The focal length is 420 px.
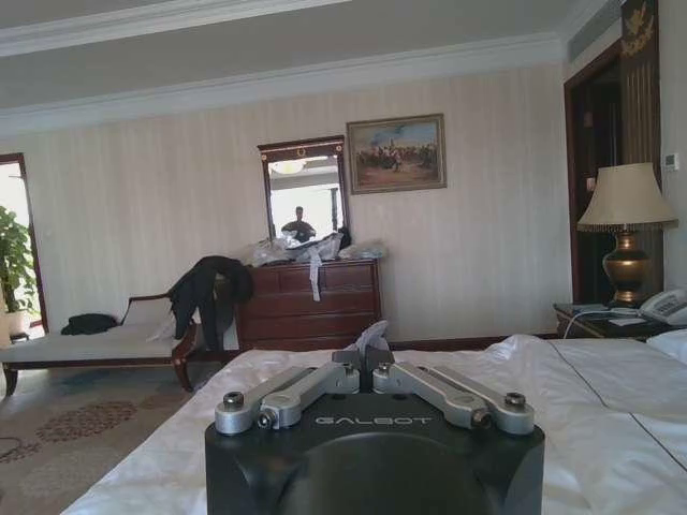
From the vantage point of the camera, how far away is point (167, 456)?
40.64 inches

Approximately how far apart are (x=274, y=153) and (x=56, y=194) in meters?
2.233

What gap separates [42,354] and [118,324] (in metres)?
0.757

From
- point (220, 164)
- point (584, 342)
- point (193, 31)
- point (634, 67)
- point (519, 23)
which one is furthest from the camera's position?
point (220, 164)

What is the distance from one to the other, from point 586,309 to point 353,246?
5.431 ft

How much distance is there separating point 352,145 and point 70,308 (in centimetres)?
318.2

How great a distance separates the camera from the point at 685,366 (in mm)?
1232

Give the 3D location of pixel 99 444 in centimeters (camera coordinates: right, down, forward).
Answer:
(-141.0, 108.4, 245.8)

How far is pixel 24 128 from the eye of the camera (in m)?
4.025

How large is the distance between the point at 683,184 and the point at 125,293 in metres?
4.308

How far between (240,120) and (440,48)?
1.805 m

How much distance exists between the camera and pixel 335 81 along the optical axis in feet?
11.801

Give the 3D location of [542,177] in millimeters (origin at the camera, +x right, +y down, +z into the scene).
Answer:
(1683, -691, 3441)

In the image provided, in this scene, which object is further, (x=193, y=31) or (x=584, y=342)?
(x=193, y=31)

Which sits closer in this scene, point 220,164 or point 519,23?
point 519,23

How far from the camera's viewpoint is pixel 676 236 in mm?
2136

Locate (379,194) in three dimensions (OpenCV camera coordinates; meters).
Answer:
(0.356, -0.575, 3.636)

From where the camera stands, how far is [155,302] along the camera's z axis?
12.767 feet

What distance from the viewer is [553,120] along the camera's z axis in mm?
3388

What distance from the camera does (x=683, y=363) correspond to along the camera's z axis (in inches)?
49.78

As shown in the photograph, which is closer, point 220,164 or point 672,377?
point 672,377

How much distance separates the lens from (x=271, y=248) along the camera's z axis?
3.403 metres

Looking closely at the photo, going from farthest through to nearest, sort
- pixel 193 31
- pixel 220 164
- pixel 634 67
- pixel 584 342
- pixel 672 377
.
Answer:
pixel 220 164 → pixel 193 31 → pixel 634 67 → pixel 584 342 → pixel 672 377
